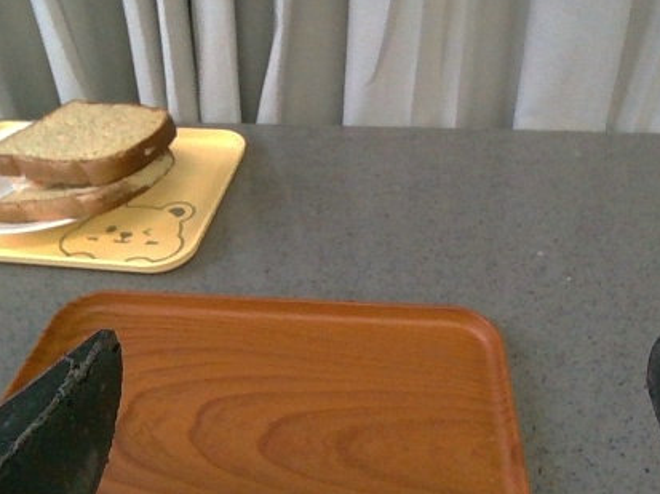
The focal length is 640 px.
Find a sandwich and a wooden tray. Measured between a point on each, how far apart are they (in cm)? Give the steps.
Sandwich: at (85, 159), depth ≈ 49.9 cm
Wooden tray: at (302, 440), depth ≈ 36.7 cm
Gap across the image ≈ 24.7 cm
Depth gap = 49.9 − 36.7 = 13.2 cm
Total distance = √(gap across the image² + depth gap²) = √(24.7² + 13.2²) = 28.0 cm
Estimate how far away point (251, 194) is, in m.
0.599
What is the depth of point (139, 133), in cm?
53.5
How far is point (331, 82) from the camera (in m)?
0.691
